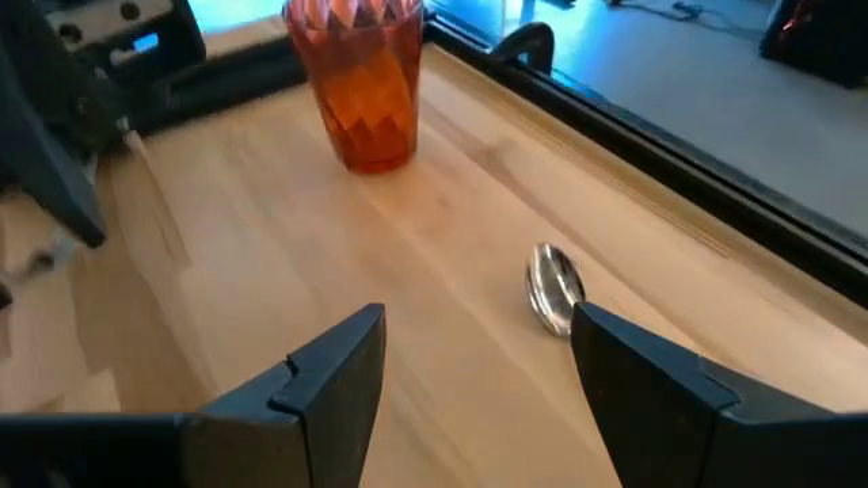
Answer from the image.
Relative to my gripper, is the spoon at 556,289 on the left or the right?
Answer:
right
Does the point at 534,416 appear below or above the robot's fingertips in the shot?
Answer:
below
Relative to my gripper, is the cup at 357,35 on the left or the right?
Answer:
left
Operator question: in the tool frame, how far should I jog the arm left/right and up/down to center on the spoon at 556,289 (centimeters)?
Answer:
5.4 centimeters to the right, 5.5 centimeters down
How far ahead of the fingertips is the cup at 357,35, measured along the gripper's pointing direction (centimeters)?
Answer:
19.7 centimeters
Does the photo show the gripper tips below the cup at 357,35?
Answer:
yes
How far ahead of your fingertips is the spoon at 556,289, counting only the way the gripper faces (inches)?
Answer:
5.1 inches
